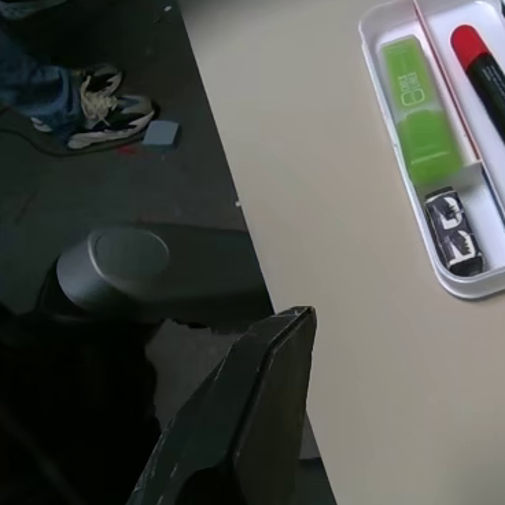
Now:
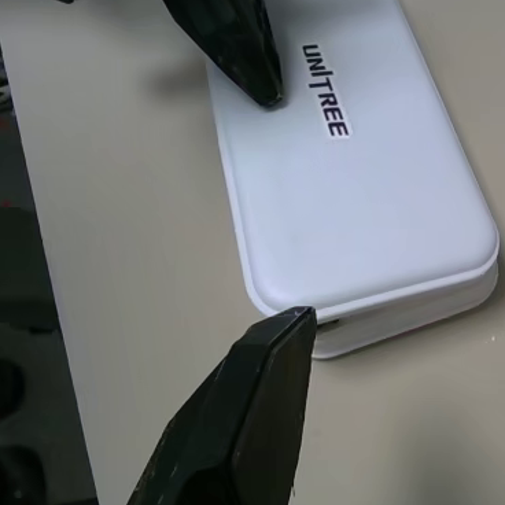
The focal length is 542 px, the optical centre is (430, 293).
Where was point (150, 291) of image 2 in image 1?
[330, 250]
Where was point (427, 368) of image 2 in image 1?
out of view
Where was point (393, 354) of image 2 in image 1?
out of view
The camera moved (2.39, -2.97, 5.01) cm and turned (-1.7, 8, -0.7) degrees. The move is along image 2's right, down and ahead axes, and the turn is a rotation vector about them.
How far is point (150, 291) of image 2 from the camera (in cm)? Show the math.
In image 1: (330, 250)
Lens distortion: small
Without the rotation = (330, 250) rotated by (1.7, -8, 0.7) degrees = (249, 230)
Shift in x = 249 - 150 = 99 px
Pixels from centre = 249 - 430 = -181 px
Depth = (focal length × move right - pixels from centre × move ahead) / shift = (542 × 2.39 - (-181) × 5.01) / 99 = (1295.38 - (-906.81)) / 99 = 2202.19 / 99 = 22.2 cm
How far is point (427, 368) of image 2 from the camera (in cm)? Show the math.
In image 1: out of view, so can't triangulate
Depth ≈ 19.9 cm
